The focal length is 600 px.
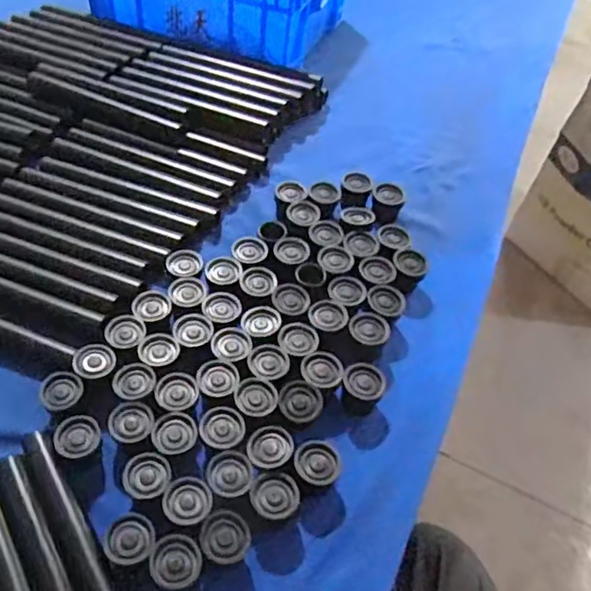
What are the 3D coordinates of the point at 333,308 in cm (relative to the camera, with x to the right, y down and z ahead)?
(3.3, 1.2, 55.3)

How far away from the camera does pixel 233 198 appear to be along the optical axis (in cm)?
67.8

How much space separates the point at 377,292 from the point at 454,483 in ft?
2.53

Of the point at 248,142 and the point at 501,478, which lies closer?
the point at 248,142

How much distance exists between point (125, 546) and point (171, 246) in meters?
0.30

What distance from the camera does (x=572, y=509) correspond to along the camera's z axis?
119.6 centimetres

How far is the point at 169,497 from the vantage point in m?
0.42

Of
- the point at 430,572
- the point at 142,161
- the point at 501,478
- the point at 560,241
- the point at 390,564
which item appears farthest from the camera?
the point at 560,241

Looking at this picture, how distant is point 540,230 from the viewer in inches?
60.28

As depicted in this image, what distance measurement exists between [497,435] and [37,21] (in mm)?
1117

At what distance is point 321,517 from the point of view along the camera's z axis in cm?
45.8

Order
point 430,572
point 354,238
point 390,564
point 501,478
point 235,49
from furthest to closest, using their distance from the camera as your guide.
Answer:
point 501,478 → point 235,49 → point 354,238 → point 430,572 → point 390,564

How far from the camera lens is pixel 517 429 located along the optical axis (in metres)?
1.27

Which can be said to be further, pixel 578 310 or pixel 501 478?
pixel 578 310

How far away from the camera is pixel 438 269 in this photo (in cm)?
63.2

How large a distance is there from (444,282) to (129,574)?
15.74 inches

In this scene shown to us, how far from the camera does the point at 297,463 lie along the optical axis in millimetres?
451

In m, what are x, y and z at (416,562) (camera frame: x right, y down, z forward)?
(0.105, 0.234, 0.537)

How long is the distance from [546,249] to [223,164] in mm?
1096

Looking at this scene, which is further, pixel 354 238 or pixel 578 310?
pixel 578 310

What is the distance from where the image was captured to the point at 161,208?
0.63 metres

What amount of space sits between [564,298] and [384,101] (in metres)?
0.93

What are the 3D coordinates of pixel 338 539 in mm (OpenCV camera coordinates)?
(31, 183, 452)
